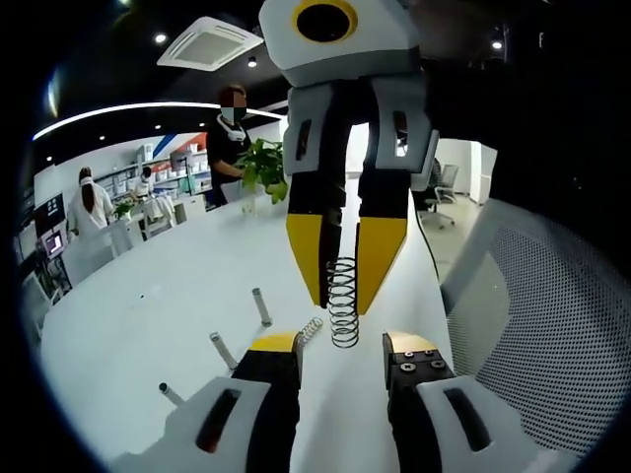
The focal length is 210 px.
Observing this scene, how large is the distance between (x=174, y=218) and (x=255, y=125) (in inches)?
142.41

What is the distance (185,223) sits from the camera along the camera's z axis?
2.899 feet

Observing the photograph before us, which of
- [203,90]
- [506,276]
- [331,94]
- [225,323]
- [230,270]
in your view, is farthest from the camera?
[203,90]

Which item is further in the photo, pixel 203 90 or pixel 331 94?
pixel 203 90

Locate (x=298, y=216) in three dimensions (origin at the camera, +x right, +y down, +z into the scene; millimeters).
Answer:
(-18, -13, 102)

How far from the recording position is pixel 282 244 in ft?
1.711

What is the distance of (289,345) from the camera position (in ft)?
0.294

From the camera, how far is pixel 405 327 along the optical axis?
0.776 ft

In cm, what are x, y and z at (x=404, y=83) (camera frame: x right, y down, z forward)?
(3.7, -8.4, 8.1)

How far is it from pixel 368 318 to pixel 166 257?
0.608 metres

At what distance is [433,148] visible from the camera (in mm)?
84

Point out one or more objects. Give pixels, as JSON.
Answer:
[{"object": "spring", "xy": [342, 306]}]

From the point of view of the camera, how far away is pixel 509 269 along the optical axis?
0.175m

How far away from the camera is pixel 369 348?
21.3cm

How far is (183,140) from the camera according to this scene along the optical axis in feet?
10.517

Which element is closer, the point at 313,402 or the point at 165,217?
the point at 313,402

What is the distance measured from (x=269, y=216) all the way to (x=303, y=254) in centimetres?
76.6

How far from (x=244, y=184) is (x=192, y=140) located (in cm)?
425.7
